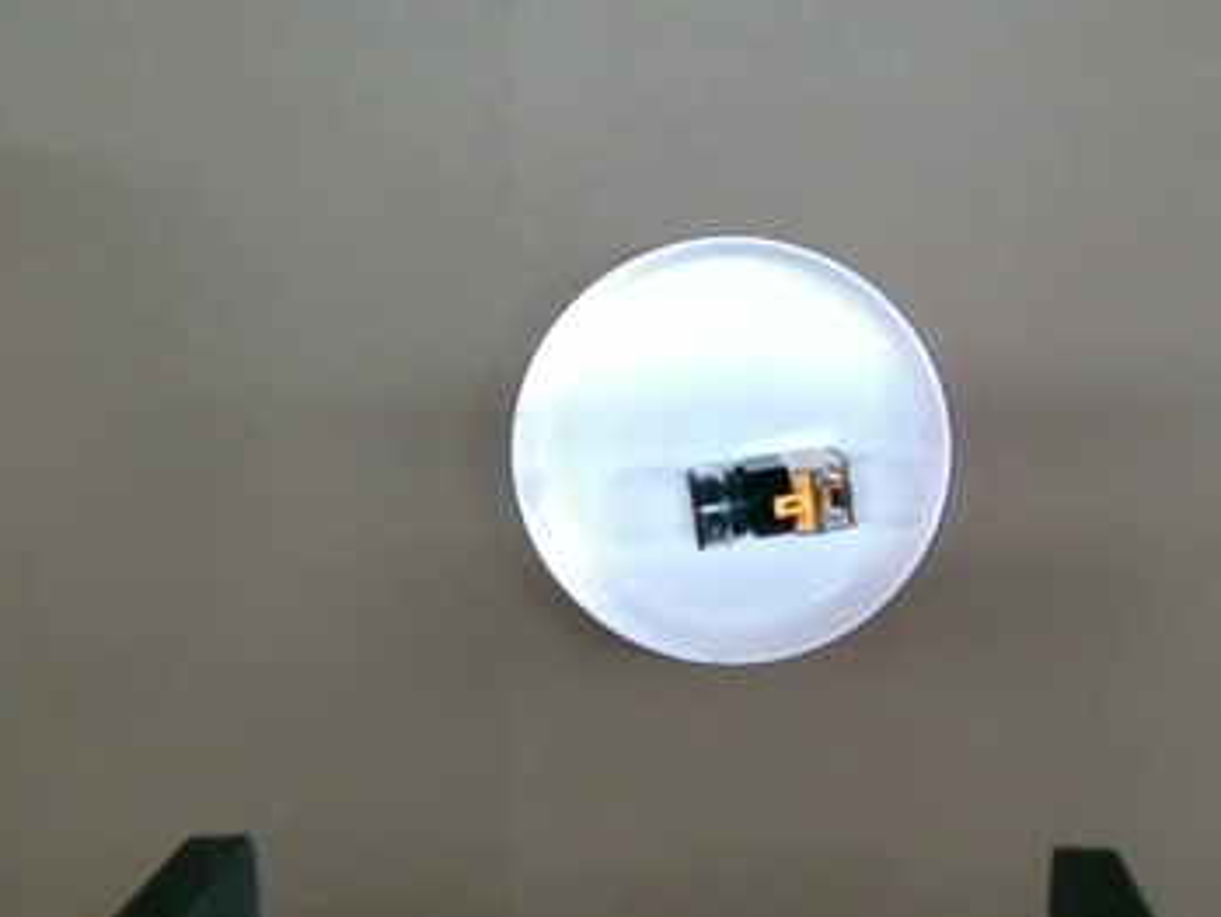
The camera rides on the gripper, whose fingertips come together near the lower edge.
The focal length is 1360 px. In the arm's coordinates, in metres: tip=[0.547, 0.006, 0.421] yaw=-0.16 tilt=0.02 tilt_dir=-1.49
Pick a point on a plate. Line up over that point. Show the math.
Plate: pixel (675, 357)
Where the gripper would land: (715, 391)
Error right in the picture ≈ -0.018 m
Error up in the picture ≈ 0.015 m
Picture right, in the arm's axes = (cos(yaw), sin(yaw)) = (cos(-0.16), sin(-0.16)) = (0.987, -0.159)
Picture up, in the arm's axes = (-sin(yaw), cos(yaw)) = (0.159, 0.987)
Move = error right × picture right + error up × picture up = -0.018 × (0.987, -0.159) + 0.015 × (0.159, 0.987) = (-0.015, 0.018) m
Goal = tip + move = (0.547, 0.006) + (-0.015, 0.018) = (0.532, 0.024) m
Distance to move = √((-0.015)² + 0.018²) = 0.023 m
Lined up before the move (within 0.02 m)? 0.023 ≥ 0.02, so no
